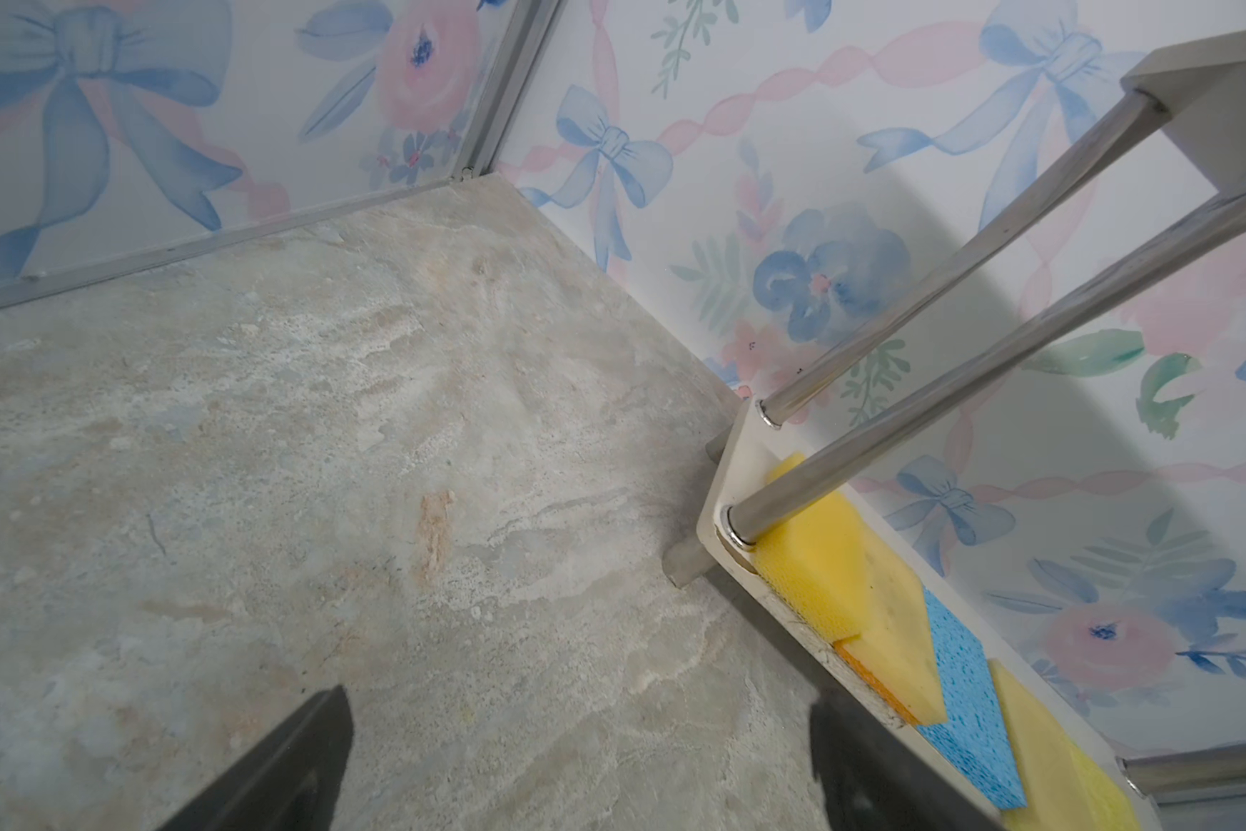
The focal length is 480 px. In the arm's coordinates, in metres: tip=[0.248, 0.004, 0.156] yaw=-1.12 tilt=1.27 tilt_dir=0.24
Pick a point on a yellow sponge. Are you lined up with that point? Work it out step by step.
Yellow sponge: at (887, 652)
Spot straight below the gripper: (365, 815)
Offset right in the picture ≈ 0.260 m
Offset up in the picture ≈ 0.078 m
Picture right, in the arm's axes = (cos(yaw), sin(yaw)) = (cos(-1.12), sin(-1.12)) = (0.436, -0.900)
Picture up, in the arm's axes = (-sin(yaw), cos(yaw)) = (0.900, 0.436)
Move = offset right · picture right + offset up · picture up = 0.260 · (0.436, -0.900) + 0.078 · (0.900, 0.436) = (0.184, -0.200) m
Goal = tip + move = (0.248, 0.004) + (0.184, -0.200) = (0.432, -0.196) m
Distance to move = √(0.184² + (-0.200)²) = 0.272 m
Lined up (within 0.02 m)? 0.272 ≥ 0.02, so no
